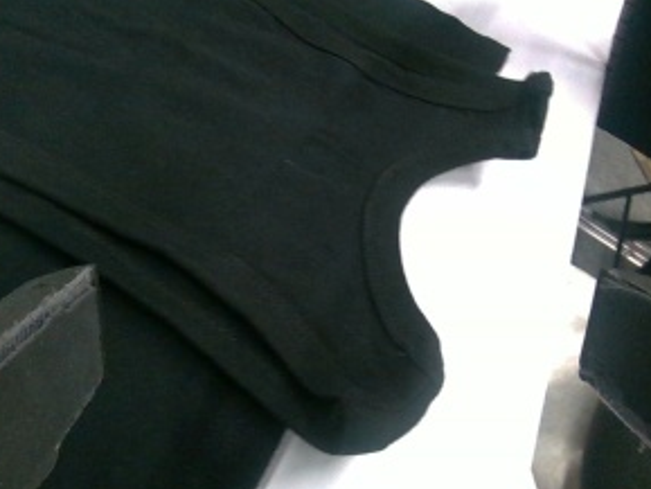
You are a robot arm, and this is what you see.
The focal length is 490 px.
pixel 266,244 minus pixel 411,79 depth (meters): -0.08
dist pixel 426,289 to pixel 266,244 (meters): 0.07
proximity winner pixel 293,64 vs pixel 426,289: pixel 426,289
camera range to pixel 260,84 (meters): 0.23
